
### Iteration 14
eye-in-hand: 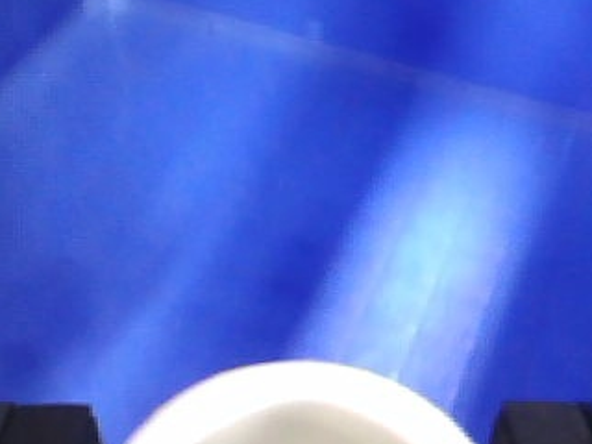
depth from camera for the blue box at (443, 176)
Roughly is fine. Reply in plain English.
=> Estimated at 36 cm.

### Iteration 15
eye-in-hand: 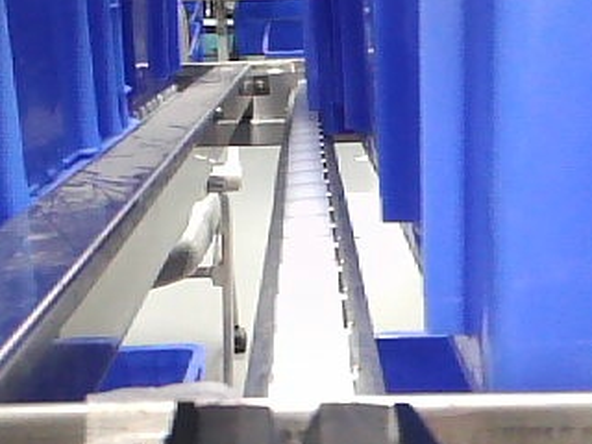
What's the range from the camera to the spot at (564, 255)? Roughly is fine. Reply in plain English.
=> 19 cm from the camera.
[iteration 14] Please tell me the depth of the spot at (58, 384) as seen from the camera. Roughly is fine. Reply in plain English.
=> Estimated at 31 cm.
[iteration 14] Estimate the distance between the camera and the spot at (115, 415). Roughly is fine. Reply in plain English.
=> About 30 cm from the camera.
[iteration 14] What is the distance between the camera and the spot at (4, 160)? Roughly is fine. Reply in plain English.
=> I'd say 37 cm.
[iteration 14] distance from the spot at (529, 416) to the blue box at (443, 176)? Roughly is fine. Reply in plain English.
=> Roughly 27 cm in a straight line.
